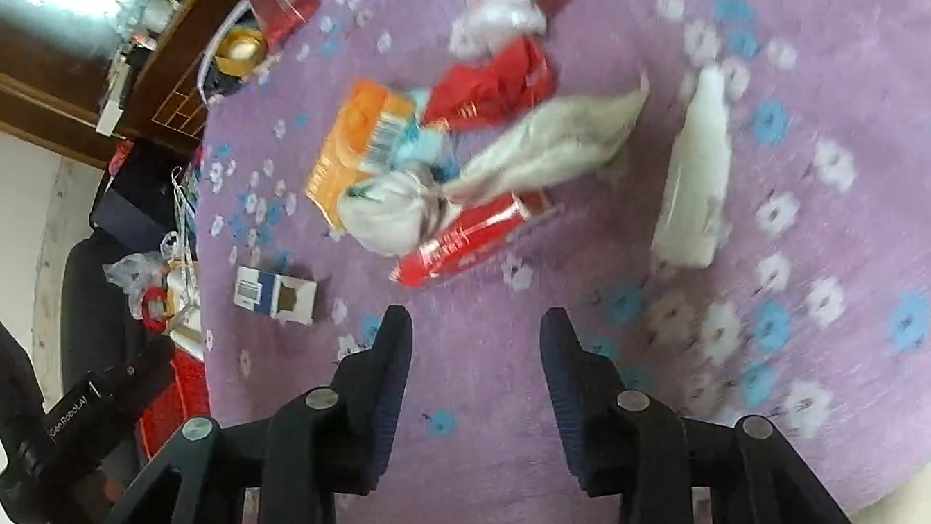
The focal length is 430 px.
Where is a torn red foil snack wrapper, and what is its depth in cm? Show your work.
Pixel: (517, 80)
Edge pixels: (420, 121), (548, 62)
Apparent size = √((548 - 420)² + (121 - 62)²) = 141 px
Actual size ≈ 8.2 cm
Distance from the camera = focal length × actual size / apparent size = 430 × 8.2 / 141 = 25.0 cm
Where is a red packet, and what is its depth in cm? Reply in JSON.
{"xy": [282, 7], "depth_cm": 48.2}
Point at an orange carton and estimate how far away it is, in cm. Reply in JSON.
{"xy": [375, 114], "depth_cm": 27.4}
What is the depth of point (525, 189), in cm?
21.1
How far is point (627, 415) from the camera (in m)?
0.072
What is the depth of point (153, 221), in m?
1.033
